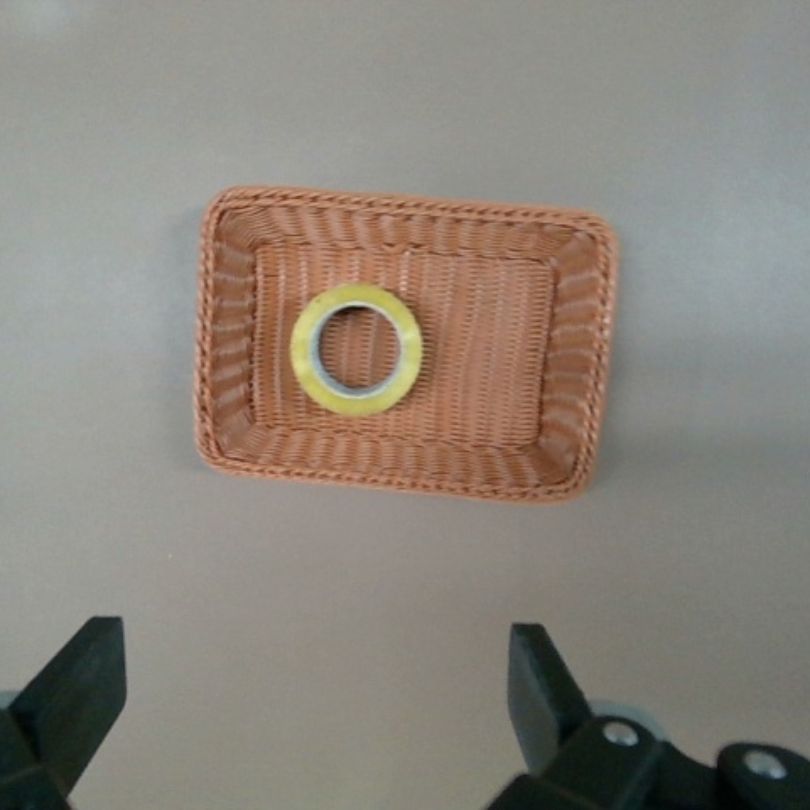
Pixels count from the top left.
Query: From a fixed spot the same distance from both, which of the tape or the basket at pixel (x=507, y=286) would need less zoom to fill the frame?
Result: the basket
Query: Is it false that the basket at pixel (x=507, y=286) is bigger than the tape in real life?
Result: no
